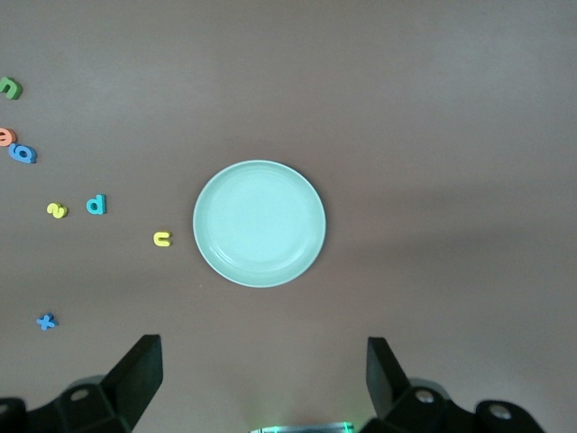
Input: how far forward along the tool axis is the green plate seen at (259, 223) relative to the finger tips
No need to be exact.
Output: ~39 centimetres
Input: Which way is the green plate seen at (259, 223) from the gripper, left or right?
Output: left
